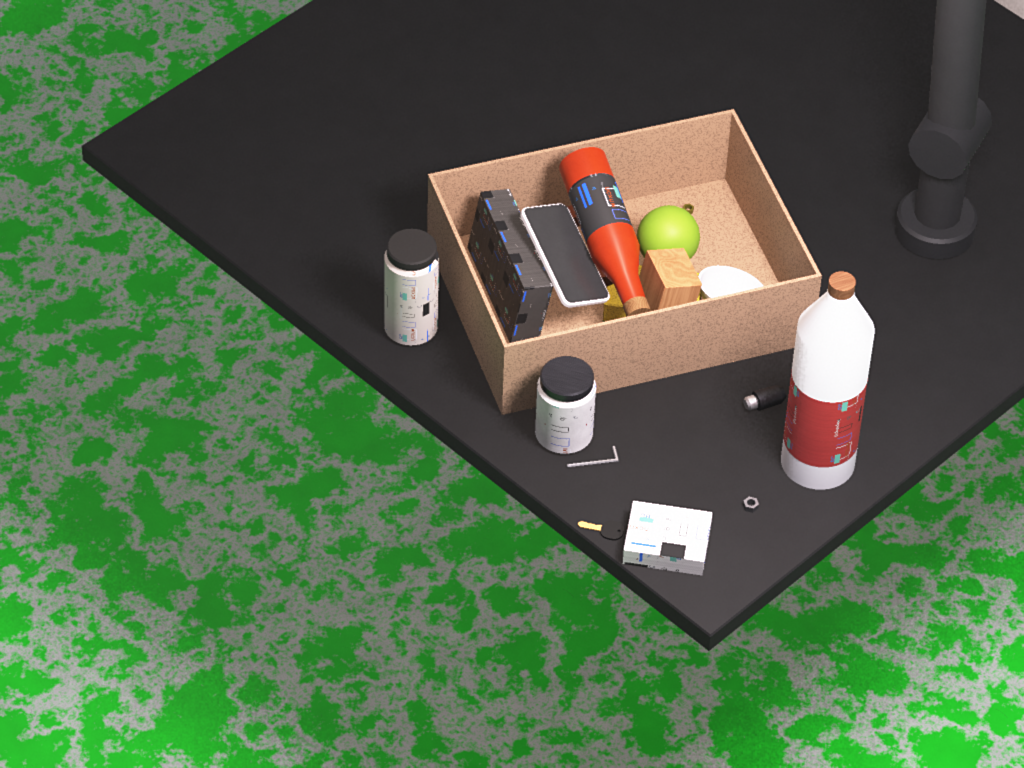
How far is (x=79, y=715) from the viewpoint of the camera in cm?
518.3

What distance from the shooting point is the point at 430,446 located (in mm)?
5535

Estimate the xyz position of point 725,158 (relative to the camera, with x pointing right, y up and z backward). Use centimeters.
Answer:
(27.0, 28.5, -465.4)

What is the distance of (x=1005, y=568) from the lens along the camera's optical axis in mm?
5407

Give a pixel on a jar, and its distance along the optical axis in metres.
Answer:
[565, 405], 4.302 metres

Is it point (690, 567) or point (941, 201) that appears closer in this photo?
point (690, 567)

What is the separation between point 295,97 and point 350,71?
0.086m

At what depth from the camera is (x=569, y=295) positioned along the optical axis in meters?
4.412

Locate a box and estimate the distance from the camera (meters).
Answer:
[667, 538], 4.253 meters

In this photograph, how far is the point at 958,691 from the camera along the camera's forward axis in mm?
5253

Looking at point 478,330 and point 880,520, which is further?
point 880,520

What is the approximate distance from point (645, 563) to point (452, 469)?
4.199 feet

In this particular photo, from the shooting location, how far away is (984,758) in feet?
16.980

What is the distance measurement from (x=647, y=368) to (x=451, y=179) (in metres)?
0.344

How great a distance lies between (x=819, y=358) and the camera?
418.0 centimetres

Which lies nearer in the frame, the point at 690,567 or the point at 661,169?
the point at 690,567

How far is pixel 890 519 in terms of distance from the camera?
215.09 inches

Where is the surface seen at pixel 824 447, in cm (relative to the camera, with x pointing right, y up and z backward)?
(36.4, -7.4, -428.7)

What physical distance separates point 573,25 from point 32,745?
1.265m
